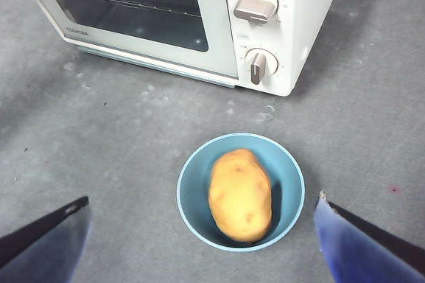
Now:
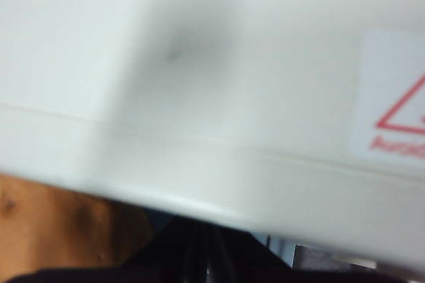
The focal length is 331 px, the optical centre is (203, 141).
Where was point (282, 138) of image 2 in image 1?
out of view
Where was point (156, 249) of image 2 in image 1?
on the gripper
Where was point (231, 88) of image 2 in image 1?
out of view
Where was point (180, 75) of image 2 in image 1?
out of view
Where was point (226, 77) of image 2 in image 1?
out of view
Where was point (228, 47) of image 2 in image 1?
out of view
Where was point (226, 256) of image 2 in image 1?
on the gripper
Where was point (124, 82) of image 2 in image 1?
out of view
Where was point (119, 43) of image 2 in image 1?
out of view
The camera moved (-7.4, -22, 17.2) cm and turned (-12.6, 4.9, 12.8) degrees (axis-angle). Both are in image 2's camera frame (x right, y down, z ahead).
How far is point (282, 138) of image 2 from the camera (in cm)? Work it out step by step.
Same point in image 1: out of view, so can't triangulate
Depth ~ 5.2 cm
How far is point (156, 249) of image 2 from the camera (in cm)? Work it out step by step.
Same point in image 1: it moves with the camera, so can't triangulate
Depth ~ 8.9 cm
